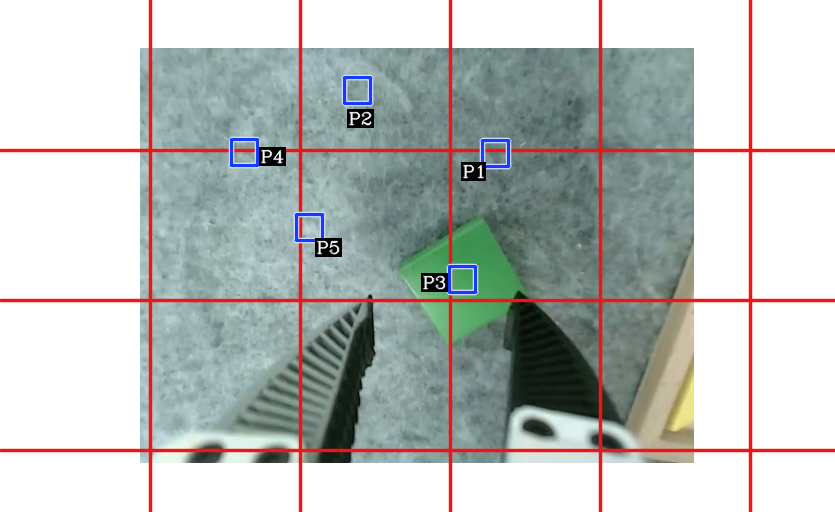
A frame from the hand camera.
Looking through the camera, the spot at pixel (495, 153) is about 5.5in away.
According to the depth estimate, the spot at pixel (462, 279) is 5.5in from the camera.
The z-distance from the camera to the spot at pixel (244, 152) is 5.3in.
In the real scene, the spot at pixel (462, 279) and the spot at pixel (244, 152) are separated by 3.5in, point to point.
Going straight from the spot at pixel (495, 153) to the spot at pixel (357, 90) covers 2.1in.
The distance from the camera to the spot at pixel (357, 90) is 5.2in.
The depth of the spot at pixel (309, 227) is 5.6in.
